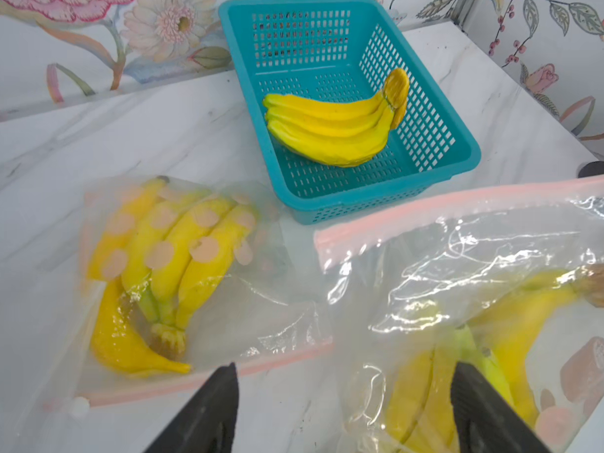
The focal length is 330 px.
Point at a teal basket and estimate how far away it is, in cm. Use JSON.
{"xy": [320, 48], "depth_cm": 57.8}
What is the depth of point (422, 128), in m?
0.490
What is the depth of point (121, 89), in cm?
50.2
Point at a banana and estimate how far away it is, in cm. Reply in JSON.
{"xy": [126, 219], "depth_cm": 31.5}
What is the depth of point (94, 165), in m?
0.418
